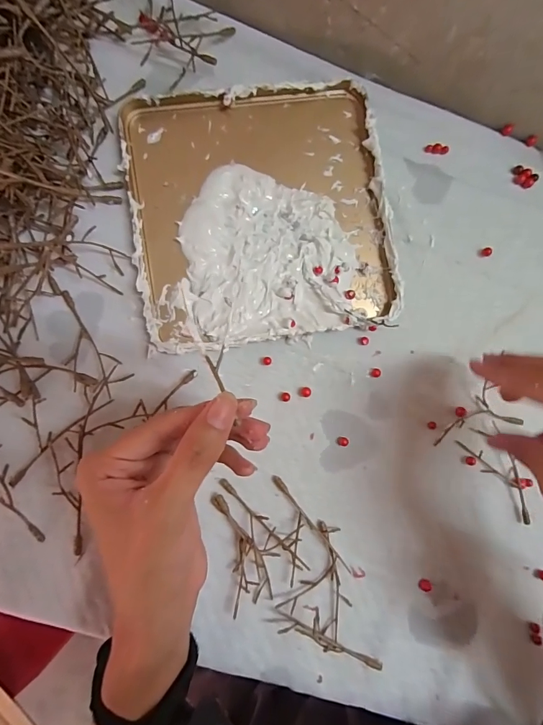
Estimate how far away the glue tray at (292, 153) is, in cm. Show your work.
Edges: (132, 232), (385, 197)
Actual span ~ 19.1 cm
Apparent span = sqrt((385 - 132)**2 + (232 - 197)**2) = 255 px
Focal length ~ 400 px
Distance = focal length * actual span / apparent span = 400 * 19.1 / 255 = 30.0 cm
